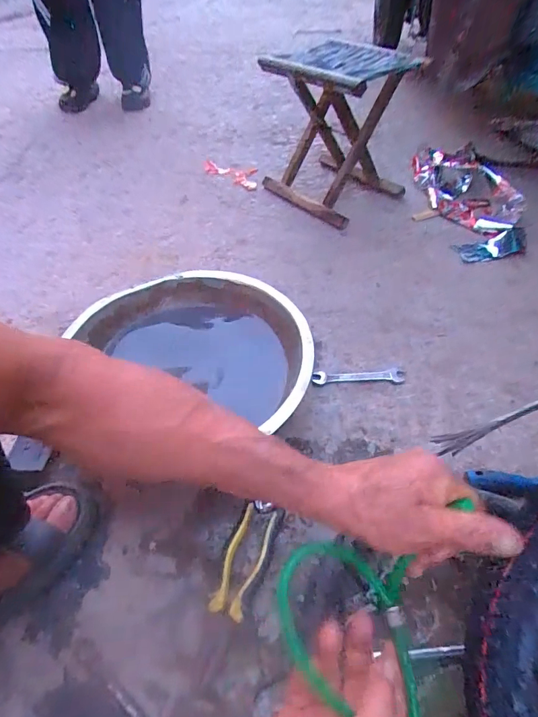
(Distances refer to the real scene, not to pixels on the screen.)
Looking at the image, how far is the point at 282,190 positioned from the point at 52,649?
3.361 feet

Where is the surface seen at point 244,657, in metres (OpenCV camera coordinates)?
(-0.026, 0.320, 0.429)

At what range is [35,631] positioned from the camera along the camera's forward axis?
0.45m

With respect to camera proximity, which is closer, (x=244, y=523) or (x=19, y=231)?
(x=244, y=523)

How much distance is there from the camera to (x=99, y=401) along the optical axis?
294 millimetres

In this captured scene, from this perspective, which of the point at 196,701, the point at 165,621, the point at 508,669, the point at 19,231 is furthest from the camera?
the point at 19,231

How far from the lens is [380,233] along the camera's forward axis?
0.95 m

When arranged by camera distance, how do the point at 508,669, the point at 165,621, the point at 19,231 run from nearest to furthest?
the point at 508,669 < the point at 165,621 < the point at 19,231

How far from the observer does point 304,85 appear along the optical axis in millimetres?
826

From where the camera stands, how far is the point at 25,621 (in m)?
0.45

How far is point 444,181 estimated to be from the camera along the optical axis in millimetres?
1065

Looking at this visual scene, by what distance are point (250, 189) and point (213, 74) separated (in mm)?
1131

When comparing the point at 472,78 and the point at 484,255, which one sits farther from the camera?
the point at 472,78

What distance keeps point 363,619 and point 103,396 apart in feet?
0.90

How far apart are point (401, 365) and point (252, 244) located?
0.48 meters

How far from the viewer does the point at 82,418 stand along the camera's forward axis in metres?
0.29

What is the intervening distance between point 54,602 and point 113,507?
0.385 feet

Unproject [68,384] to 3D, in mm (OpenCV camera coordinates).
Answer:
(-144, 19, 288)

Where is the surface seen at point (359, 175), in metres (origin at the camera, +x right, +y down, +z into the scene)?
(0.237, -0.480, 1.048)

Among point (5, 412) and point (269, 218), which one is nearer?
point (5, 412)

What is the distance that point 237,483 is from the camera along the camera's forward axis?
0.31 meters

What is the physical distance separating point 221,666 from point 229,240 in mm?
849

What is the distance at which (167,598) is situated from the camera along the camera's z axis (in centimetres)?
47.2
